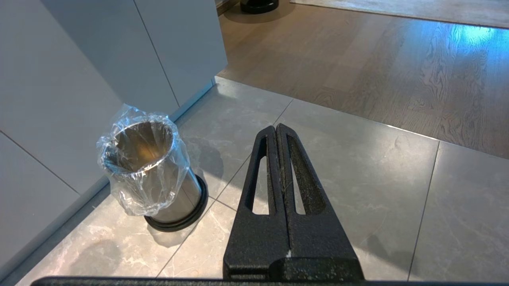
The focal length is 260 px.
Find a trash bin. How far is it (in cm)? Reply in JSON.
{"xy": [150, 171], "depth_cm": 63.0}
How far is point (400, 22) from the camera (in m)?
1.532
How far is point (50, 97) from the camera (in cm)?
66.5
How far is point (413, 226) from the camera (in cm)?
74.6
